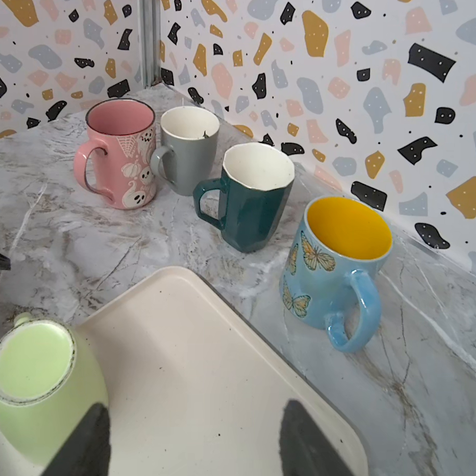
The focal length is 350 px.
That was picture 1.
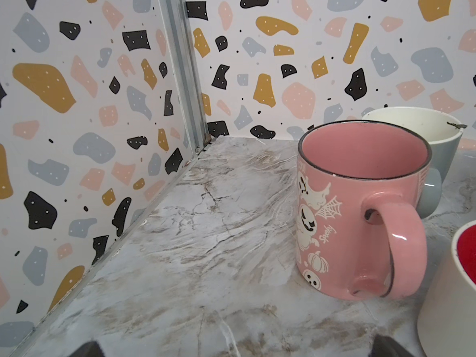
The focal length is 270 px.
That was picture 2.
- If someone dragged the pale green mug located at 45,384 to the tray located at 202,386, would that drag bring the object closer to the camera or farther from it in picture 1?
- Farther
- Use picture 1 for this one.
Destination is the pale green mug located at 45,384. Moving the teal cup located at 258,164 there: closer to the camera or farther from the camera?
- Closer
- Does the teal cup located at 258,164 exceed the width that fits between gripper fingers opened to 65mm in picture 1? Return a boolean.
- True
